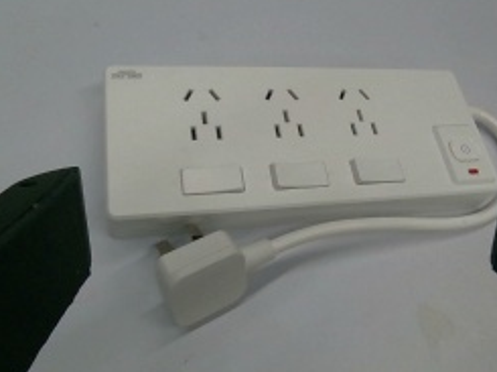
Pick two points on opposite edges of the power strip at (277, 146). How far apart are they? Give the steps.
Physical size ≈ 20.7 cm
Edge pixels: (108, 152), (481, 140)
Size in pixels = √((481 − 108)² + (152 − 140)²) = 373 px
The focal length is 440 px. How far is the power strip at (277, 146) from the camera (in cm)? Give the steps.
Distance from the camera = focal length × physical size ÷ size in pixels = 440 × 20.7 ÷ 373 = 24.4 cm
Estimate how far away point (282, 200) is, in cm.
21.3
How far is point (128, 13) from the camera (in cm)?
27.8
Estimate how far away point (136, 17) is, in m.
0.278
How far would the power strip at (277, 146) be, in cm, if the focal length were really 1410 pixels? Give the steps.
Distance from the camera = focal length × physical size ÷ size in pixels = 1410 × 20.7 ÷ 373 = 78.2 cm
